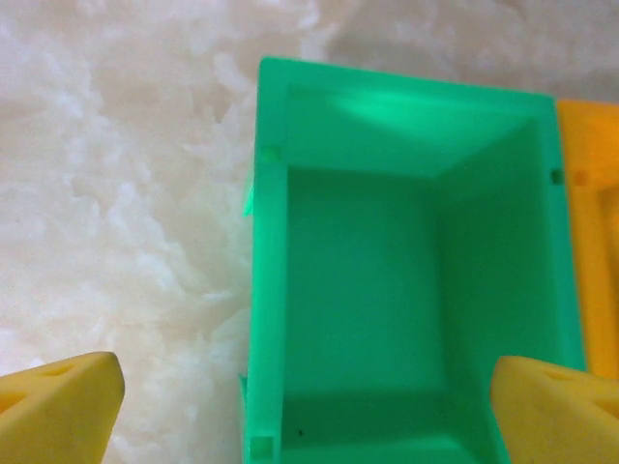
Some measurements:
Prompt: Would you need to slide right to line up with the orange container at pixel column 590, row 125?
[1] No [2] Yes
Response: [2] Yes

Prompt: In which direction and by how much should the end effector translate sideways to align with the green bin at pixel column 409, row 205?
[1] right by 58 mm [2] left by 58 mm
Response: [1] right by 58 mm

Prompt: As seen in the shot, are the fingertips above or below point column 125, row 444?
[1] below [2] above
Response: [2] above

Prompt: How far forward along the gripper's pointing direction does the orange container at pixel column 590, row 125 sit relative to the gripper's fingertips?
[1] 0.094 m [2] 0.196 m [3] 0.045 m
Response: [1] 0.094 m

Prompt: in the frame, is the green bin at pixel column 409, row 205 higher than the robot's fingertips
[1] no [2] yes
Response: [2] yes

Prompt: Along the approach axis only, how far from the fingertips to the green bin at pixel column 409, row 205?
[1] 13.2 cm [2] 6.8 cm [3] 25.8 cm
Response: [1] 13.2 cm

